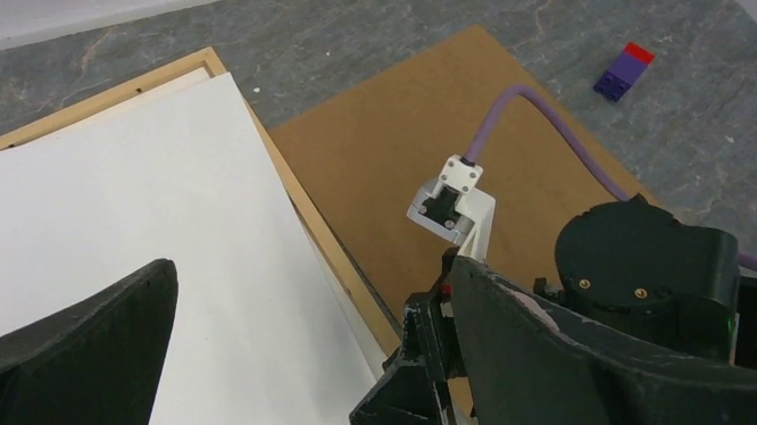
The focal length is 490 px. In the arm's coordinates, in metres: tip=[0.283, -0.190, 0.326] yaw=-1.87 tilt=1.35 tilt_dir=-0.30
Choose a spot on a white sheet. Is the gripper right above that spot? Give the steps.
White sheet: at (151, 185)
Where the gripper would land: (306, 391)
Offset right in the image: about -0.160 m
Offset up in the image: about 0.200 m
Image right, in the arm's axes = (cos(yaw), sin(yaw)) = (cos(-1.87), sin(-1.87)) = (-0.295, -0.956)
Image up, in the arm's axes = (-sin(yaw), cos(yaw)) = (0.956, -0.295)
Move = offset right * image right + offset up * image up = -0.160 * (-0.295, -0.956) + 0.200 * (0.956, -0.295) = (0.238, 0.094) m
Goal = tip + move = (0.283, -0.190) + (0.238, 0.094) = (0.521, -0.096) m
Distance to move = sqrt(0.238^2 + 0.094^2) = 0.256 m
Lined up (within 0.02 m)? 0.256 >= 0.02, so no
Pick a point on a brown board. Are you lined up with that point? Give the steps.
Brown board: at (372, 142)
Where the gripper would land: (306, 391)
Offset right in the image: about 0.069 m
Offset up in the image: about 0.254 m
Image right, in the arm's axes = (cos(yaw), sin(yaw)) = (cos(-1.87), sin(-1.87)) = (-0.295, -0.956)
Image up, in the arm's axes = (-sin(yaw), cos(yaw)) = (0.956, -0.295)
Move = offset right * image right + offset up * image up = 0.069 * (-0.295, -0.956) + 0.254 * (0.956, -0.295) = (0.222, -0.141) m
Goal = tip + move = (0.283, -0.190) + (0.222, -0.141) = (0.505, -0.331) m
Distance to move = sqrt(0.222^2 + (-0.141)^2) = 0.263 m
Lined up (within 0.02 m)? 0.263 >= 0.02, so no
